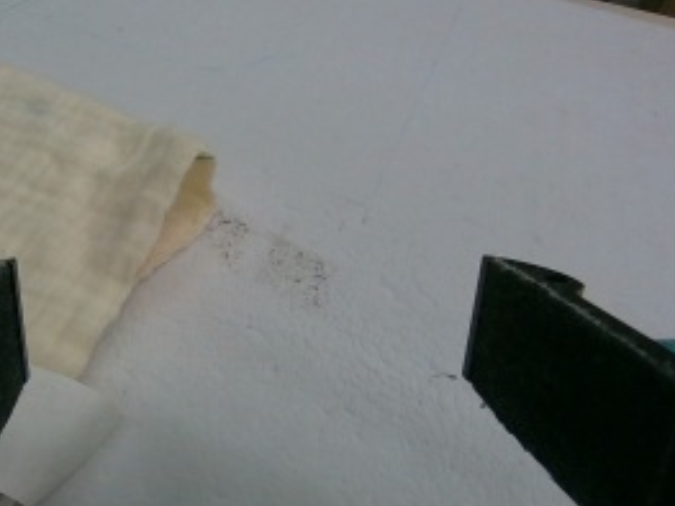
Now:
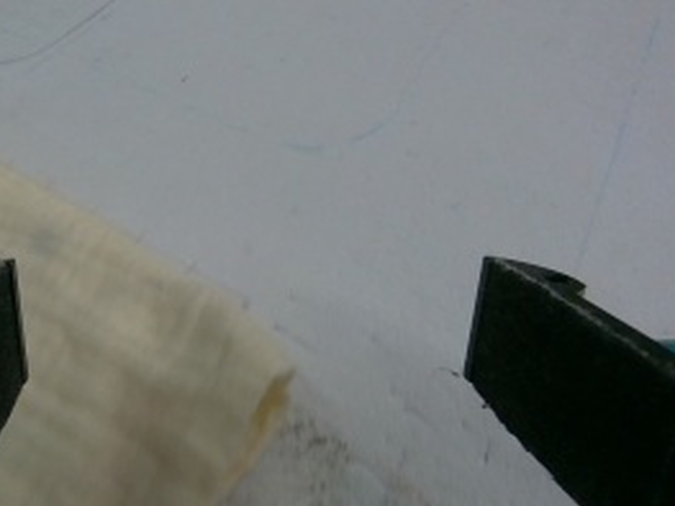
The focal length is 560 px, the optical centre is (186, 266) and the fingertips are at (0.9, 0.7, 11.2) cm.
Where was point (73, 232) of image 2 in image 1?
[58, 97]
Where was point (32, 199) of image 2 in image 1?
[26, 79]
